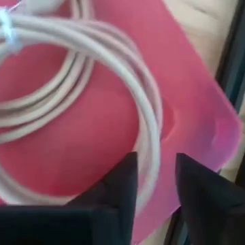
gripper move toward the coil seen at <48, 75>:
left by 71 mm / up by 33 mm / forward by 58 mm
